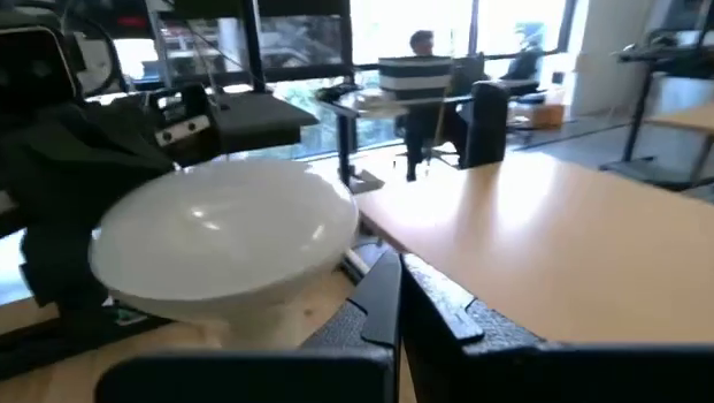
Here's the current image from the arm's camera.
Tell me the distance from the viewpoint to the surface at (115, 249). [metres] 0.133
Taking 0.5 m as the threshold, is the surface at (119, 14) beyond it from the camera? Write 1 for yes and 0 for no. 1
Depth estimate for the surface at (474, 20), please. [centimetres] 363.3
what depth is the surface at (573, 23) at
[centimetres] 378.9
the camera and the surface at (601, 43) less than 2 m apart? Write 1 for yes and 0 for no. 0
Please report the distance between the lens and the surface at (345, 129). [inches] 91.4
